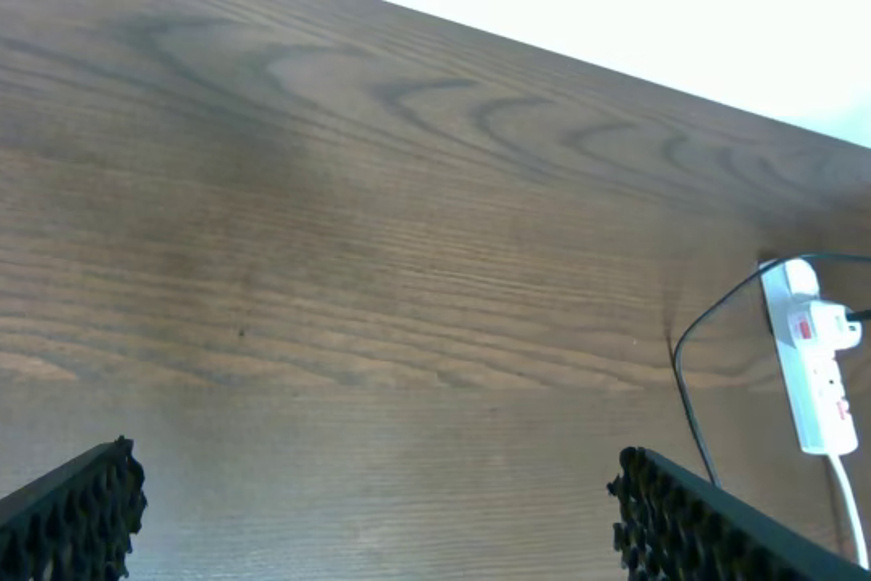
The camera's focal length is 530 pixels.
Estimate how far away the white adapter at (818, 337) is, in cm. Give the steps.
Physical size ≈ 20.0 cm
Edges: (800, 261), (846, 452)
Apparent size = sqrt((846 - 800)^2 + (452 - 261)^2) = 196 px
Depth = focal length * physical size / apparent size = 530 * 20.0 / 196 = 54.1 cm
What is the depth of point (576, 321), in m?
0.467
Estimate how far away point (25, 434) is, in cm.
29.5
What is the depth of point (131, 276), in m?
0.338
